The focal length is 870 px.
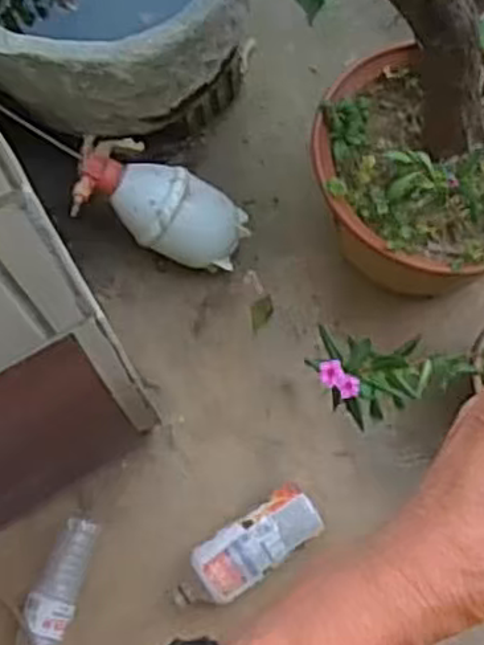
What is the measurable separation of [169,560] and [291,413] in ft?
0.931

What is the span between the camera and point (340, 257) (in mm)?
1423

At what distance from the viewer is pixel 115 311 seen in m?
1.407

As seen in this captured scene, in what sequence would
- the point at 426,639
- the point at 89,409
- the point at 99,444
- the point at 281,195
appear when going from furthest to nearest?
1. the point at 281,195
2. the point at 99,444
3. the point at 89,409
4. the point at 426,639

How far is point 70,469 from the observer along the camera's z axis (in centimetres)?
125.9

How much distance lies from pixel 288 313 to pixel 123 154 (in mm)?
365

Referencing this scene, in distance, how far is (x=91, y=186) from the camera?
1.290 metres

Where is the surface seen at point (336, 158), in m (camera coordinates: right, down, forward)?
(0.130, -0.226, 1.199)

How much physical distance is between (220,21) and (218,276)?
402 millimetres

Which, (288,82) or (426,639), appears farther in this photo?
(288,82)

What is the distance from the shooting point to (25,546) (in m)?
1.296

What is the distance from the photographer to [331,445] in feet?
4.387

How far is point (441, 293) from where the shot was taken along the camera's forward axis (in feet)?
4.513

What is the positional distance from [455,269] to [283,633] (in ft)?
2.952

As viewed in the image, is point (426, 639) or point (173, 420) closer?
point (426, 639)

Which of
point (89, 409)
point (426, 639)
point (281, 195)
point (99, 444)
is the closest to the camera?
point (426, 639)

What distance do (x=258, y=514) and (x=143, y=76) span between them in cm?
61.5

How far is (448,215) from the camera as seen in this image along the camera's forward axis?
3.843 ft

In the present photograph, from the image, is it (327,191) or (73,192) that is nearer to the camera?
(327,191)

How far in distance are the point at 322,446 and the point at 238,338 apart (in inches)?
8.38

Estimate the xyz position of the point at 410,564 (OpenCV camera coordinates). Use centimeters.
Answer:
(5.7, 8.2, 29.8)

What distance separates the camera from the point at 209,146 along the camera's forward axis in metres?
1.486

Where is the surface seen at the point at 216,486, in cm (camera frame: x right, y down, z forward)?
(-3.8, 24.5, 131.7)
